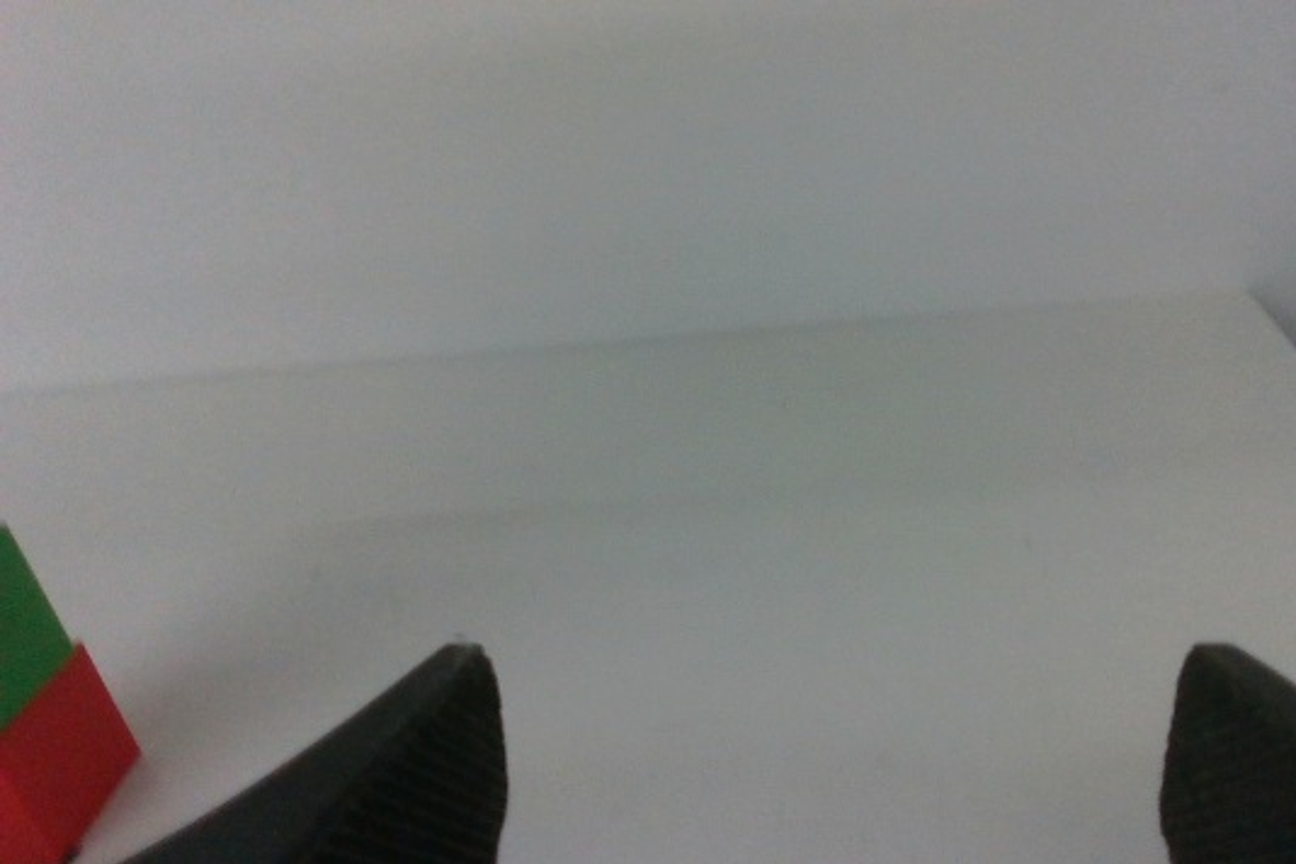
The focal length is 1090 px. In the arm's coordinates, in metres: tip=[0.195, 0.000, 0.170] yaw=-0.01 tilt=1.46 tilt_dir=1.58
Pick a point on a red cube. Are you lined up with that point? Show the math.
Red cube: at (59, 746)
Going straight down, the gripper lands: below the image
Gap right in the image ≈ -0.252 m
Gap up in the image ≈ 0.174 m
Image right, in the arm's axes = (cos(yaw), sin(yaw)) = (cos(-0.01), sin(-0.01)) = (1.000, -0.010)
Image up, in the arm's axes = (-sin(yaw), cos(yaw)) = (0.010, 1.000)
Move = gap right · image right + gap up · image up = -0.252 · (1.000, -0.010) + 0.174 · (0.010, 1.000) = (-0.250, 0.177) m
Goal = tip + move = (0.195, 0.000) + (-0.250, 0.177) = (-0.055, 0.177) m
Length of the move = √((-0.250)² + 0.177²) = 0.306 m
Lined up (within 0.02 m)? 0.306 ≥ 0.02, so no
